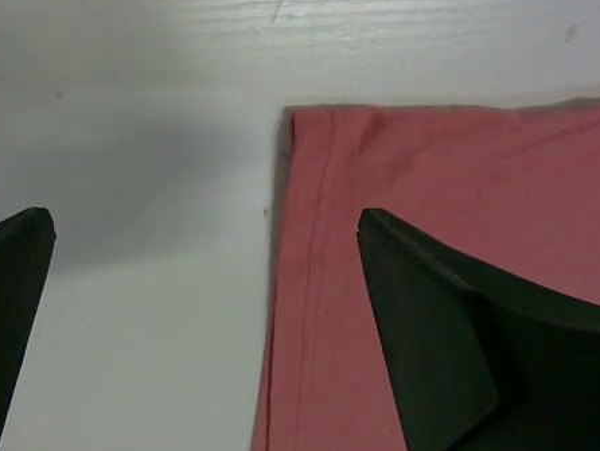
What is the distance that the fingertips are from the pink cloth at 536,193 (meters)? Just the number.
0.172
